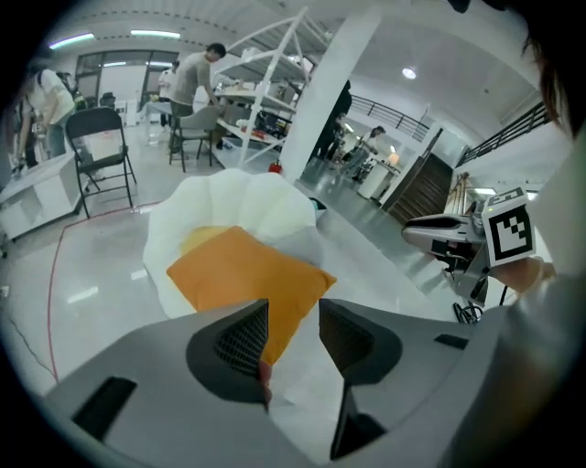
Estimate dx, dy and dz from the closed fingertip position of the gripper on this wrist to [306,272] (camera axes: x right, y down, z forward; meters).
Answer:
(0.024, 0.070, 0.297)

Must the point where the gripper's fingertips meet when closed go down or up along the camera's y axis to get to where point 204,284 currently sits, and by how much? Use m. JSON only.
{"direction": "down", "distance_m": 0.103}

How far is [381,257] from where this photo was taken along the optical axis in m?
1.17

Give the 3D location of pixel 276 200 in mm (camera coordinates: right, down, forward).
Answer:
(-98, -168, 717)

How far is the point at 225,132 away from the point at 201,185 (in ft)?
6.90

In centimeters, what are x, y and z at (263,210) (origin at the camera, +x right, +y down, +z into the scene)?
(-17.3, -11.6, 72.6)

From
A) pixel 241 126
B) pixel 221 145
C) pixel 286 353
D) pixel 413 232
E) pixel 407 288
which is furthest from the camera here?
pixel 221 145

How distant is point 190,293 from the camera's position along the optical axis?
351 millimetres

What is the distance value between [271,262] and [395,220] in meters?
2.89

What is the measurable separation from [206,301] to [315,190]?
154.3 centimetres

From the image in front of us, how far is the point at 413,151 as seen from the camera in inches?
169.76

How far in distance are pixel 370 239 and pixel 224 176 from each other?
4.338ft

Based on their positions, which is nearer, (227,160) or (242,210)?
(242,210)

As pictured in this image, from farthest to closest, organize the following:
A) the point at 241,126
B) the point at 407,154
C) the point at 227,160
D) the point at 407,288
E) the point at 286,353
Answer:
the point at 407,154 > the point at 227,160 > the point at 241,126 > the point at 407,288 > the point at 286,353

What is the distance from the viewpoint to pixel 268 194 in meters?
0.72

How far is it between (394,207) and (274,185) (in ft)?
9.58

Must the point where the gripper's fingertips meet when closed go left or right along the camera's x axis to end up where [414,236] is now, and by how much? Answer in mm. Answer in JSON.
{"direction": "right", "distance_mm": 172}

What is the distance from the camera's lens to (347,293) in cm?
104.3

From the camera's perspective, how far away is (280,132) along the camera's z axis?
6.327ft

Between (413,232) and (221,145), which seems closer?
(413,232)

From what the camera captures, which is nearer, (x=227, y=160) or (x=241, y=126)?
(x=241, y=126)

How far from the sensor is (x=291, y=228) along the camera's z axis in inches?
26.02

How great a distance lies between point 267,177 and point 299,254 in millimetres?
463

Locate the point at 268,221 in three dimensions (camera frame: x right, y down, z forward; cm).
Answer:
(-14.0, -5.5, 71.2)

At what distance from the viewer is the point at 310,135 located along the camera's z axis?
1.29 meters

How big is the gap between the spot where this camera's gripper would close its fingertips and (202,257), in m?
0.46

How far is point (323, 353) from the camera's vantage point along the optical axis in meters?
0.65
